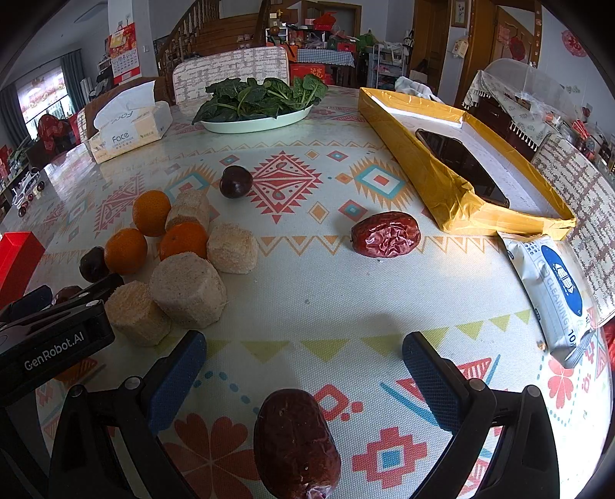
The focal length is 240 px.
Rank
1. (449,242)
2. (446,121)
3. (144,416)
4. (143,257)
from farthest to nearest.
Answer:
(446,121) → (449,242) → (143,257) → (144,416)

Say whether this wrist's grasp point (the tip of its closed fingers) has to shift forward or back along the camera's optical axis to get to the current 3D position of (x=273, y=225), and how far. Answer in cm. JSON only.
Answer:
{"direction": "forward", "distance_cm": 3.4}

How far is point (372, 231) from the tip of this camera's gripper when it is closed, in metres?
0.068

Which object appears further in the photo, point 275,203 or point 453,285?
point 275,203

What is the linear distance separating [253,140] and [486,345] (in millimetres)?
303

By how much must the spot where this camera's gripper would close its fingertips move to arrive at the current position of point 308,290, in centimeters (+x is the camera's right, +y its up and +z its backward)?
(0.1, 2.2, -0.4)

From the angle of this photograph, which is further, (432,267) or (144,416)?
(432,267)

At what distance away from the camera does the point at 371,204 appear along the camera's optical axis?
179 millimetres

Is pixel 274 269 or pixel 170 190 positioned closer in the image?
pixel 274 269

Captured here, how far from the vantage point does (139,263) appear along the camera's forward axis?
0.132 meters

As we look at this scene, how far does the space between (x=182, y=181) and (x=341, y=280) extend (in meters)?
0.185

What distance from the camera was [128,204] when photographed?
190mm

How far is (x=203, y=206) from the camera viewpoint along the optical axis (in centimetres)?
14.9

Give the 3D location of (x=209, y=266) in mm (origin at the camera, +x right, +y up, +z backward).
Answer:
(-46, -1, -107)

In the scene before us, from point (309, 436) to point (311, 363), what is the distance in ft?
0.140

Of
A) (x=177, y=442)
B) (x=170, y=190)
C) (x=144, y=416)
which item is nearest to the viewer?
(x=144, y=416)

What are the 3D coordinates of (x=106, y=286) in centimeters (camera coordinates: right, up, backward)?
(-12.3, -1.4, -10.9)

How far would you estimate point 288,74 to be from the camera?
24.27 inches

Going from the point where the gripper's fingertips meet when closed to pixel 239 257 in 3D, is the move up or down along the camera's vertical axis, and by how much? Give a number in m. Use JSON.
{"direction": "up", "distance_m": 0.041}

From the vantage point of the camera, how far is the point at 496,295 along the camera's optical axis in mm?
127

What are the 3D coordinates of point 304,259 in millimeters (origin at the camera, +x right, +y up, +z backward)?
(0, 3, -146)

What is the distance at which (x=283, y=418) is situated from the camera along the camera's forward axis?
7.3 centimetres

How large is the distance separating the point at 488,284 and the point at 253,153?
0.253m

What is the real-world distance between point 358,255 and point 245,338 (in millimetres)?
86

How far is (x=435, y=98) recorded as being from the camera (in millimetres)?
342

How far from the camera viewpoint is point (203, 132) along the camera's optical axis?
0.285 metres

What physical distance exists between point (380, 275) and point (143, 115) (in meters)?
0.393
